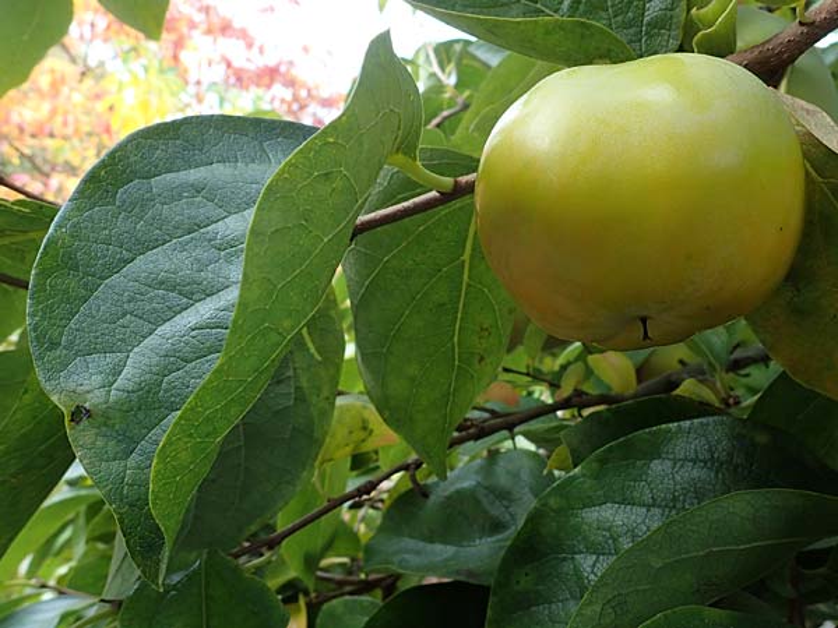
the small green persimmon located at column 640, row 200 width across = 6.7 centimetres
the tree branch located at column 507, row 426 grasp width = 0.5 centimetres
the tree branch located at column 507, row 426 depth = 50.3 centimetres
the large green leaf located at column 289, row 268 camera depth = 27.7 centimetres
